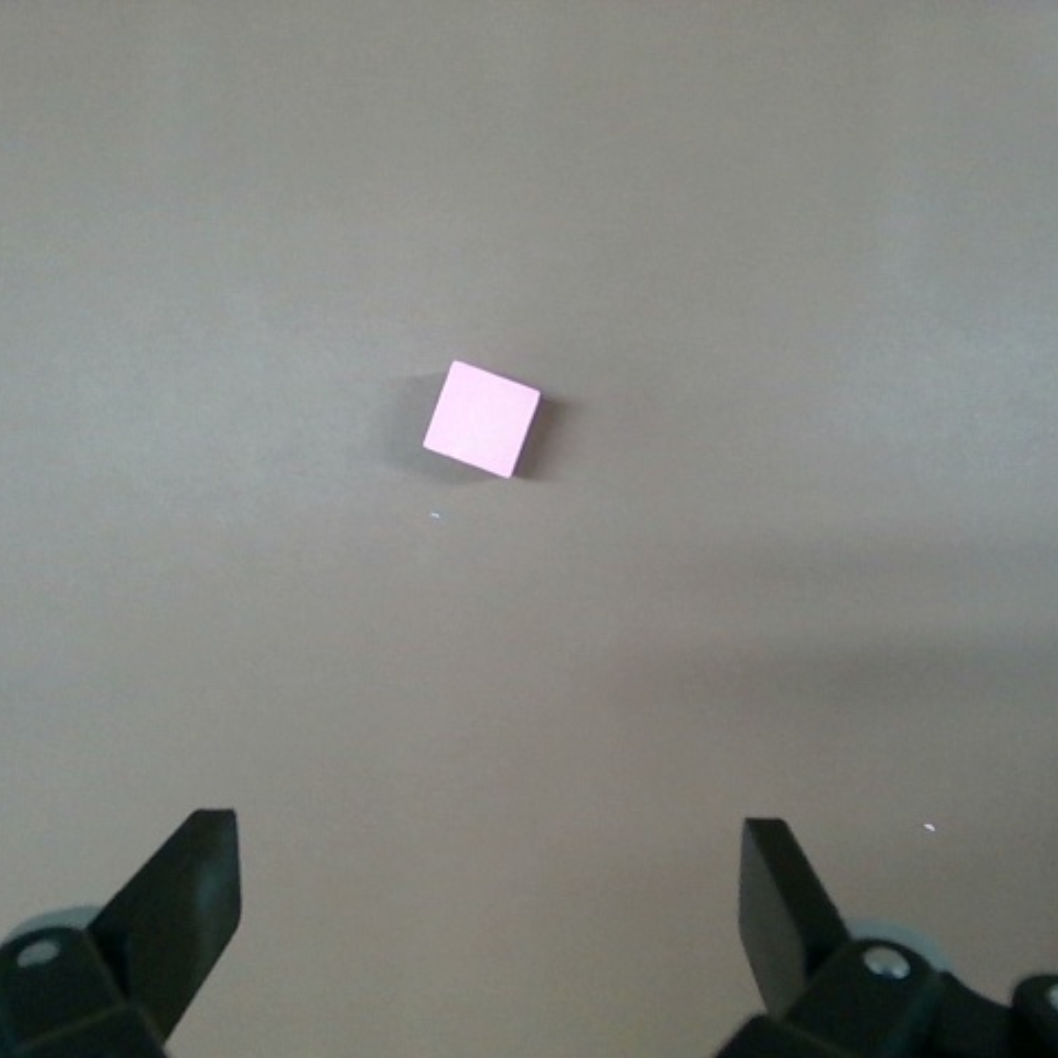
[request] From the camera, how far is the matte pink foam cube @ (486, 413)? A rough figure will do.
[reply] From the viewpoint of this photo, the matte pink foam cube @ (486, 413) is 55 centimeters away.
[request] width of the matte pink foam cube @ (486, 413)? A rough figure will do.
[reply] The width of the matte pink foam cube @ (486, 413) is 6 centimeters.
